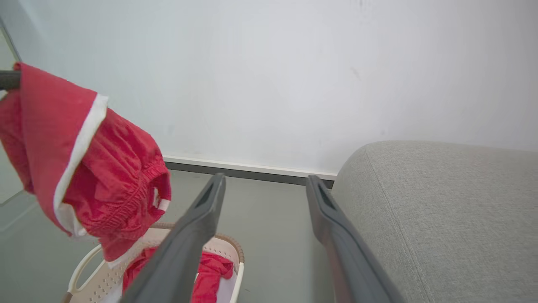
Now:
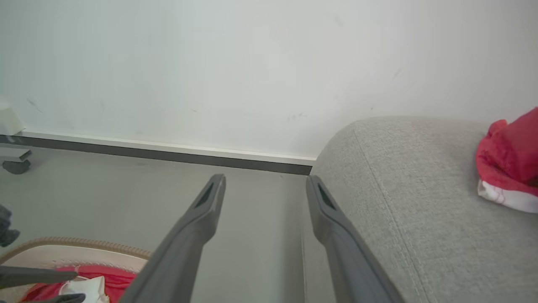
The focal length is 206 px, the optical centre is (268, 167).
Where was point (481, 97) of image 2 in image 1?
[476, 122]
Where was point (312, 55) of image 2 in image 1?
[334, 94]
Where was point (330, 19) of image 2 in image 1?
[348, 69]
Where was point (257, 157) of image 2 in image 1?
[288, 172]
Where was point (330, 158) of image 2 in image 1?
[349, 170]
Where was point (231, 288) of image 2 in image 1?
[272, 272]
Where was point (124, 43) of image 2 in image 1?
[194, 87]
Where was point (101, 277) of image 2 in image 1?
hidden
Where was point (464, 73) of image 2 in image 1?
[458, 104]
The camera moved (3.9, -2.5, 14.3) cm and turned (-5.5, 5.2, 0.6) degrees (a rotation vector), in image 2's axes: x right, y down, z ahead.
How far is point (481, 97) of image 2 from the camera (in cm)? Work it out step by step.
Same point in image 1: (476, 122)
Lens distortion: too large to triangulate
Depth by eye ≈ 47.1 cm
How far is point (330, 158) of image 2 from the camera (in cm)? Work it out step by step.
Same point in image 1: (349, 170)
Lens distortion: small
With the camera's turn undone = (349, 170) rotated by (5.5, -5.2, -0.6) degrees = (328, 150)
Parallax in y = 150 − 158 = -8 px, too small to triangulate
Depth by eye ≈ 30.4 cm
